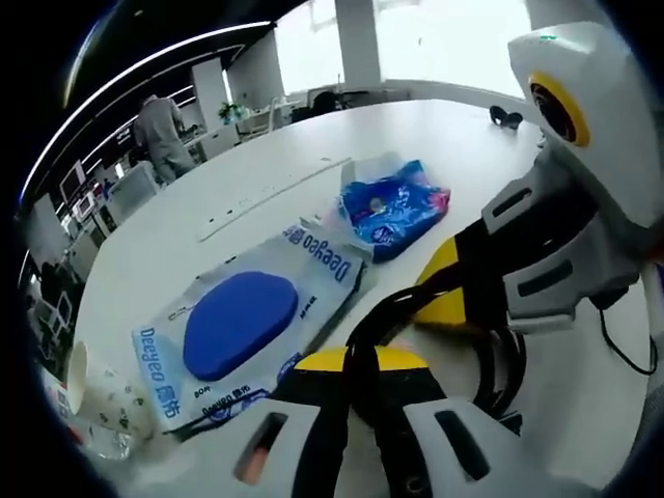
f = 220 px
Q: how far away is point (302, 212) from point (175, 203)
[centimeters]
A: 38.8 centimeters
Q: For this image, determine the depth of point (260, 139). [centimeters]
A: 67.3 centimeters
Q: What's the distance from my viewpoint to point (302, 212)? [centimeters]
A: 26.0 centimeters
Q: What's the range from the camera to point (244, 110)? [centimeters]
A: 230.0 centimeters
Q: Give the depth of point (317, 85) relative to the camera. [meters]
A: 2.722 meters
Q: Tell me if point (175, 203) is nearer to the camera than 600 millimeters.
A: yes
